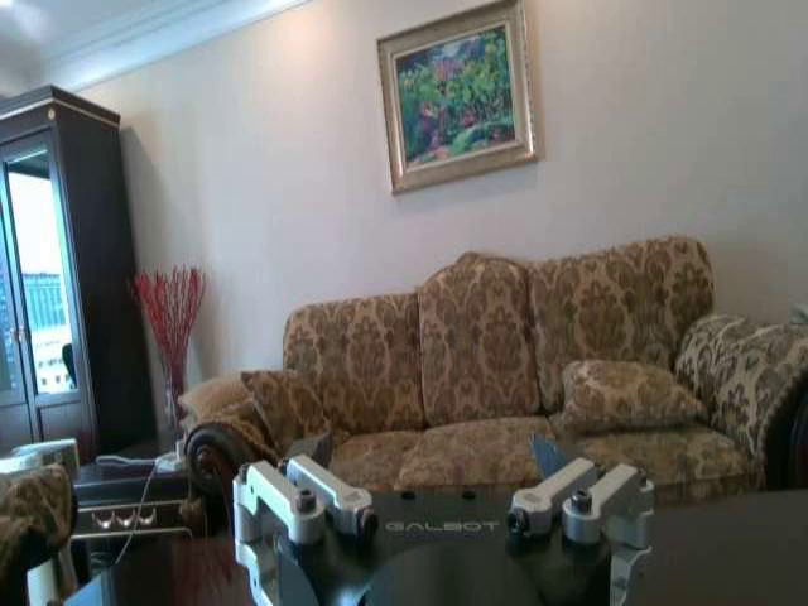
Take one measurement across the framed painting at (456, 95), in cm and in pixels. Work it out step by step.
True size ≈ 80.0 cm
Edge pixels: (384, 103), (533, 88)
Size in the image = √((533 - 384)² + (103 - 88)²) = 150 px
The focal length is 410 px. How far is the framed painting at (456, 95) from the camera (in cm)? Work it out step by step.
Distance from the camera = focal length × true size / size in the image = 410 × 80.0 / 150 = 218.7 cm
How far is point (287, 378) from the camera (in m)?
1.792
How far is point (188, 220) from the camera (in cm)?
262.6
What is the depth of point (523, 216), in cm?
216.6
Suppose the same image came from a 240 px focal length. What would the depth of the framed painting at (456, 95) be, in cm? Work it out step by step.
Distance from the camera = focal length × true size / size in the image = 240 × 80.0 / 150 = 128.0 cm
